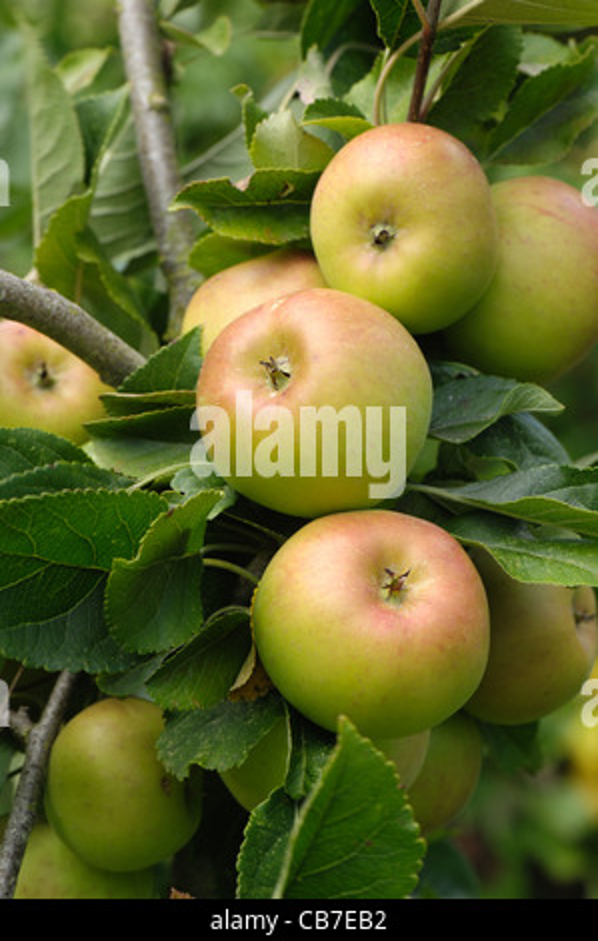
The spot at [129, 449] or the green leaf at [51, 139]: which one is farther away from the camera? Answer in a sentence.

The green leaf at [51, 139] is further.

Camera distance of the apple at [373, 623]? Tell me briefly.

Approximately 0.477 meters.

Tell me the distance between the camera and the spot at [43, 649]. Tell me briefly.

About 0.503 meters from the camera.

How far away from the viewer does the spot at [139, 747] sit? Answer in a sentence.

The camera is 0.537 meters from the spot at [139, 747].

